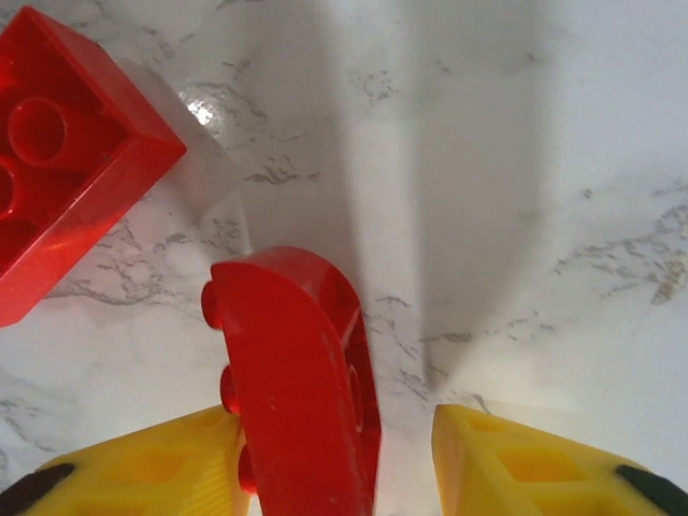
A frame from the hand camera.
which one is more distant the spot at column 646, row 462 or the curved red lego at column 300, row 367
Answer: the spot at column 646, row 462
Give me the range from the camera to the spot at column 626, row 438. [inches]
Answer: about 3.7 inches
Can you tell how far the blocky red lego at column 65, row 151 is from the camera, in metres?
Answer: about 0.080 metres
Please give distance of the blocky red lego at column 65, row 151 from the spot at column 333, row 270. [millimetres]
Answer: about 57 millimetres
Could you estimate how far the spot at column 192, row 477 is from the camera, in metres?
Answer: about 0.062 metres
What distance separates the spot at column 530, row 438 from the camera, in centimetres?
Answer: about 7.3 centimetres
